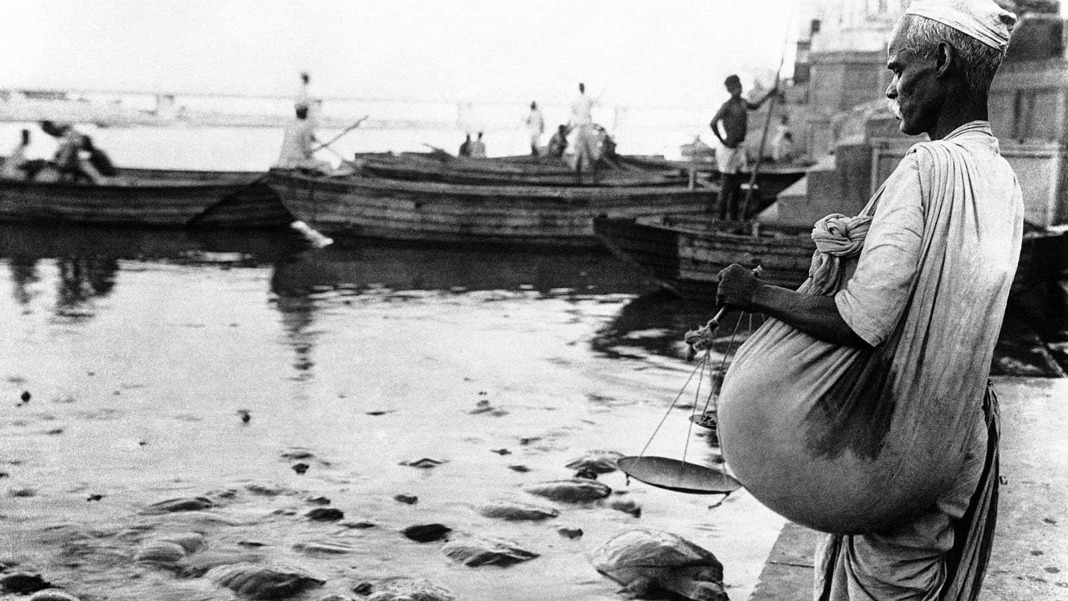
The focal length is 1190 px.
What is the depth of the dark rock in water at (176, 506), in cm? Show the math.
Edges: (146, 508), (213, 502)
True size ≈ 35.9 cm
Apparent size = √((213 − 146)² + (508 − 502)²) = 67 px
Depth = focal length × true size ÷ apparent size = 1190 × 35.9 ÷ 67 = 637.6 cm
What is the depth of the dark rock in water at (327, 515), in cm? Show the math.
Edges: (305, 514), (344, 514)
True size ≈ 20.0 cm
Apparent size = 344 − 305 = 39 px
Depth = focal length × true size ÷ apparent size = 1190 × 20.0 ÷ 39 = 610.3 cm
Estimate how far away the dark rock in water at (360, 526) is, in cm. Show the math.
Edges: (341, 525), (376, 525)
True size ≈ 17.8 cm
Apparent size = 376 − 341 = 35 px
Depth = focal length × true size ÷ apparent size = 1190 × 17.8 ÷ 35 = 605.2 cm
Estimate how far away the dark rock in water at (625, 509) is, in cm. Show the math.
Edges: (609, 502), (641, 514)
True size ≈ 18.5 cm
Apparent size = √((641 − 609)² + (514 − 502)²) = 34 px
Depth = focal length × true size ÷ apparent size = 1190 × 18.5 ÷ 34 = 647.5 cm
